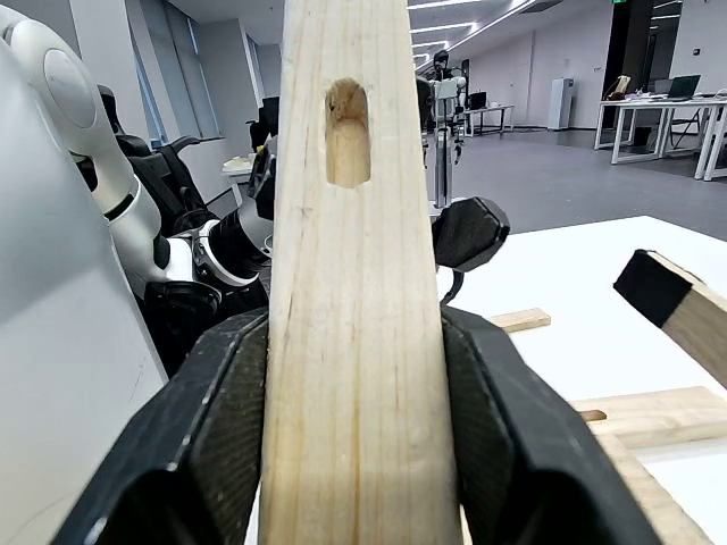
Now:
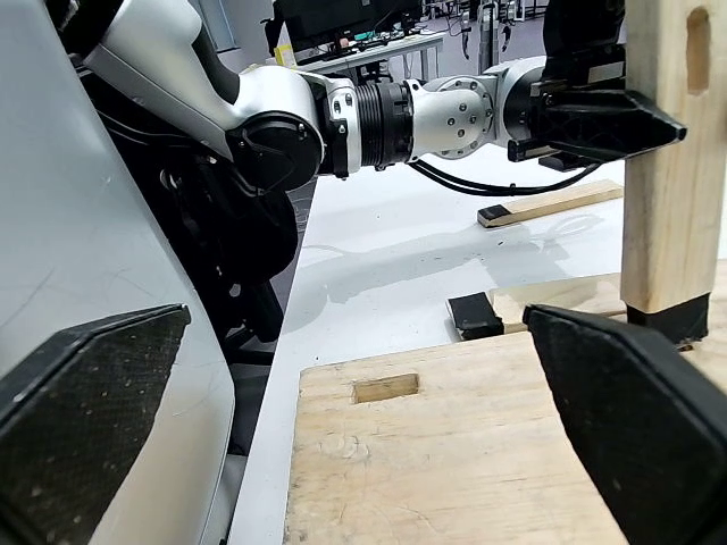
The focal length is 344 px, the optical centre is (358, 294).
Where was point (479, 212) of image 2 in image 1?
hidden
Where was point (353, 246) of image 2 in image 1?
hidden
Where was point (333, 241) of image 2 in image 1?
hidden
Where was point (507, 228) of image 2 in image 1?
hidden
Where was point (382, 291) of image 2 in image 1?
hidden
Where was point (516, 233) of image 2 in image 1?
hidden
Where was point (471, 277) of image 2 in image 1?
hidden
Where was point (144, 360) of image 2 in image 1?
on the gripper
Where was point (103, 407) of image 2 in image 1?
on the gripper
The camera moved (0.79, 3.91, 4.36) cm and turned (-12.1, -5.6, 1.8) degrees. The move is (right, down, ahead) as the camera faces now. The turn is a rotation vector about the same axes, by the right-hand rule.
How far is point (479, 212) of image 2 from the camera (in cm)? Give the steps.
In image 1: hidden, so can't triangulate
Depth: about 35.7 cm
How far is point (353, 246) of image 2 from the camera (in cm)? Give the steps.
In image 1: hidden, so can't triangulate
Depth: about 38.3 cm
